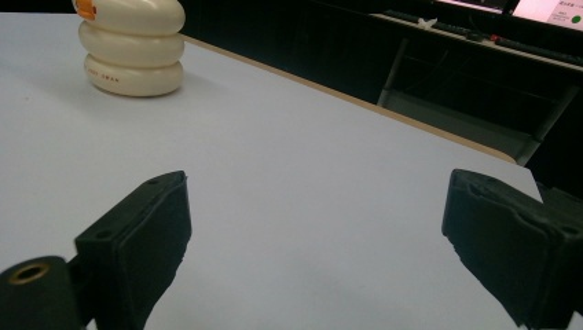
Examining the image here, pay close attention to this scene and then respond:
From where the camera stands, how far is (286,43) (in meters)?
1.588

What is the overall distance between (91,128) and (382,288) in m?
0.266

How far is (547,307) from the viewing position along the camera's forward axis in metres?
0.062

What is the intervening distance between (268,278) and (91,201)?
125 millimetres

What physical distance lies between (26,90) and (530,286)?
0.402 m

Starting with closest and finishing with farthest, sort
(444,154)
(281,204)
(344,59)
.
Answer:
(281,204), (444,154), (344,59)

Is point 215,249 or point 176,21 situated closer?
point 215,249

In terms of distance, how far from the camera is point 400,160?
13.00 inches

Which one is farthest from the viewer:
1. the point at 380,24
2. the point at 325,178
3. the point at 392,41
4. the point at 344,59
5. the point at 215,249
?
the point at 344,59

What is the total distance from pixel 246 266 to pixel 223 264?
14 millimetres

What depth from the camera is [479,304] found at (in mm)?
185

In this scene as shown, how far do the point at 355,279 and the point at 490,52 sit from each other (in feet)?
4.045

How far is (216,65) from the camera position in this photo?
0.489 meters

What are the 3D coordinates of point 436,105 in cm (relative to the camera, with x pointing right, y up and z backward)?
(78.9, 32.4, -161.5)

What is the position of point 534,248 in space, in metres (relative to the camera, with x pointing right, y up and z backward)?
(0.052, -0.018, -0.063)

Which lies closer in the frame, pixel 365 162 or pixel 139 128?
pixel 139 128

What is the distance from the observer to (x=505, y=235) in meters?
0.070

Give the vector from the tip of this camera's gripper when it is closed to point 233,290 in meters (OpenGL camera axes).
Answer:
(-0.040, -0.061, -0.048)

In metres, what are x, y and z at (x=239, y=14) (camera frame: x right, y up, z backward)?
(-0.270, 0.795, -1.573)

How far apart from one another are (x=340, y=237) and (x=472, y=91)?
1.640 meters

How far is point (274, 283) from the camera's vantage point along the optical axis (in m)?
0.169

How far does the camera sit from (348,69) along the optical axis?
1735 millimetres

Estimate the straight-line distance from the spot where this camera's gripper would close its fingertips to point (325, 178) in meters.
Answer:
0.160

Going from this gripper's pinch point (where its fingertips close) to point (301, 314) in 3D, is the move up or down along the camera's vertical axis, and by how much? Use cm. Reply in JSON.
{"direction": "down", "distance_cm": 7.2}

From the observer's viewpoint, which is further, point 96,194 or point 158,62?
point 158,62

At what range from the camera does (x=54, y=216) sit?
0.176m

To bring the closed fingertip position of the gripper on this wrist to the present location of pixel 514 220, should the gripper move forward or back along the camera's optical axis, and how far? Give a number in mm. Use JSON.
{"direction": "back", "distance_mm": 44}
